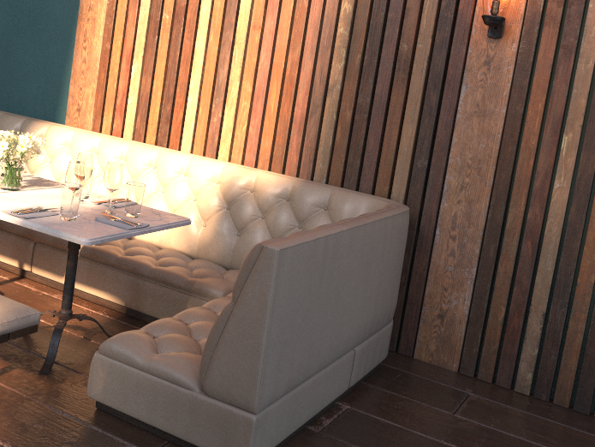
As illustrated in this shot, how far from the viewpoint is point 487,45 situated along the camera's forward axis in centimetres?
396

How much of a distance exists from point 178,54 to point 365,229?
2082mm

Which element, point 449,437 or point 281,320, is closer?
point 281,320

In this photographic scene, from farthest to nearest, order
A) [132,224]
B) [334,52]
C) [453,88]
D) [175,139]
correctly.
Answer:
1. [175,139]
2. [334,52]
3. [453,88]
4. [132,224]

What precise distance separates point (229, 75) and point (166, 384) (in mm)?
2341

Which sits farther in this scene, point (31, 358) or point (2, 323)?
point (31, 358)

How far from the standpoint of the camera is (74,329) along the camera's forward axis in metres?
3.90

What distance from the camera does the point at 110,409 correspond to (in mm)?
3088

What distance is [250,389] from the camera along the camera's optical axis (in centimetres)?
276

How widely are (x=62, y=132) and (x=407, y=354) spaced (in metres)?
2.68

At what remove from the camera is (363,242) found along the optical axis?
339cm

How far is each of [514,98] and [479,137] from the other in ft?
0.88

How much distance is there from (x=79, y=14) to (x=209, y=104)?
4.17ft

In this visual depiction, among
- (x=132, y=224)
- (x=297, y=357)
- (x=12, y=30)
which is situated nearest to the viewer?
(x=297, y=357)

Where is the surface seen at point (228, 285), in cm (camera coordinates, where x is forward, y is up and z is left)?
(402, -32, 37)

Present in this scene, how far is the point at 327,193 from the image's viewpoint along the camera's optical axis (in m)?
4.25

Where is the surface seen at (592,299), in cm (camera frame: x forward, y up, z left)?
(394, -37, -147)

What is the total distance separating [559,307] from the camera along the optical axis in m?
3.95

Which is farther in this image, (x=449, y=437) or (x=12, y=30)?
(x=12, y=30)

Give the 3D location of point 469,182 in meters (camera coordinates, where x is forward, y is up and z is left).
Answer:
(4.08, 0.22, -0.91)

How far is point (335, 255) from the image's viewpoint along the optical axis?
10.2 feet

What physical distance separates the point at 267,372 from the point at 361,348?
99cm

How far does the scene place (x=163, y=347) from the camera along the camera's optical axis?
3096mm
